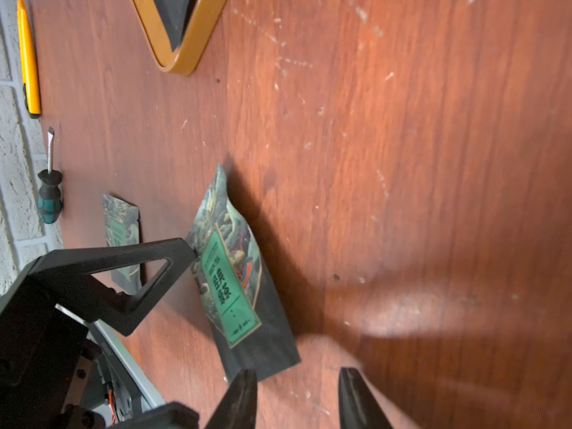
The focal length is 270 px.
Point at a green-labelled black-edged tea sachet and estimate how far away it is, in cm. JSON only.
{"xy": [240, 298], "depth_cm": 12.8}
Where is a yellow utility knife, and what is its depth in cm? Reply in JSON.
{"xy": [25, 34], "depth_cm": 36.7}
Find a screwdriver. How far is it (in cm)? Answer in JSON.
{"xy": [49, 196], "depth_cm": 41.2}
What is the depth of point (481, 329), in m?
0.073
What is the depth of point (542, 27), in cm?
5.7
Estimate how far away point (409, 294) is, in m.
0.084
